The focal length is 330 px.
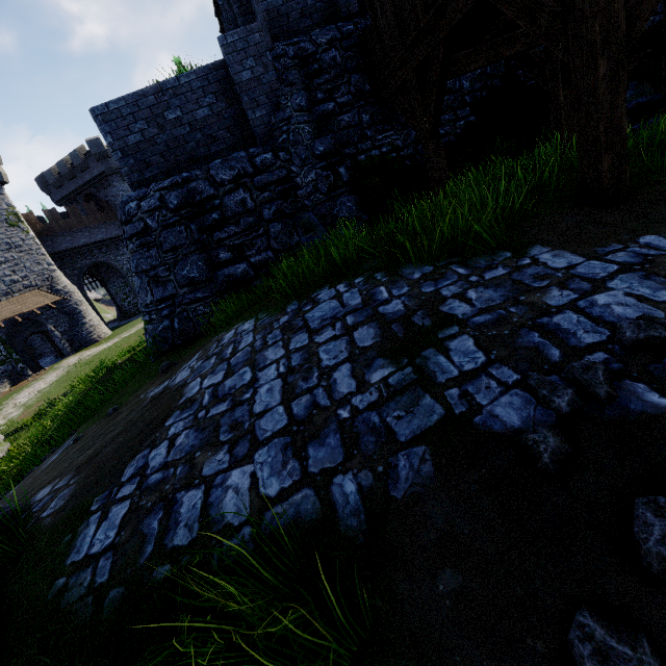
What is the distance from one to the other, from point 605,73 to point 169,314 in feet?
26.8

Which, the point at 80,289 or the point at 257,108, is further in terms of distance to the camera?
the point at 80,289

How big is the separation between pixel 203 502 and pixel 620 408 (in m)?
2.44

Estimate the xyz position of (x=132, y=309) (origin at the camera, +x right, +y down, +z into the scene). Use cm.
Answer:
(-2374, -278, 3947)

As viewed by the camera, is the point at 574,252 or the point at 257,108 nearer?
the point at 574,252

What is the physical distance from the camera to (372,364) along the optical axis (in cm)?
263

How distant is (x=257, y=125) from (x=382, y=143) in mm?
3137

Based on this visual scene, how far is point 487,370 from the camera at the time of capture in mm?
2148

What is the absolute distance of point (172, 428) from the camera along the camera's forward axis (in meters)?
3.07

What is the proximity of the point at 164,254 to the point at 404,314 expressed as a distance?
6653 mm

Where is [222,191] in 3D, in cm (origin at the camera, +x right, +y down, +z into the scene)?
(-263, -335, 791)

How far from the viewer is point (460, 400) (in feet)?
6.76

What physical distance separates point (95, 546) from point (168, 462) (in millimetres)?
644

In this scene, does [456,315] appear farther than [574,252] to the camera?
No

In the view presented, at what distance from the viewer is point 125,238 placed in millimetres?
7957

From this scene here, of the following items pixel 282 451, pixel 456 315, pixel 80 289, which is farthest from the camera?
pixel 80 289

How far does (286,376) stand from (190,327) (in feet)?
18.6

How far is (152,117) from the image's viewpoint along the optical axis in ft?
25.7

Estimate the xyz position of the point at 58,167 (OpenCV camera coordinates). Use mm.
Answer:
(-28795, -17430, 34969)

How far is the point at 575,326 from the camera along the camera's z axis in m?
2.16

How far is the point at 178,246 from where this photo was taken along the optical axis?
301 inches

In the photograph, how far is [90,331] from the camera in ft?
96.4

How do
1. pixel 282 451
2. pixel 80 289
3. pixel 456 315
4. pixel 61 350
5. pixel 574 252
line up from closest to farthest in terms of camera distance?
pixel 282 451 < pixel 456 315 < pixel 574 252 < pixel 61 350 < pixel 80 289
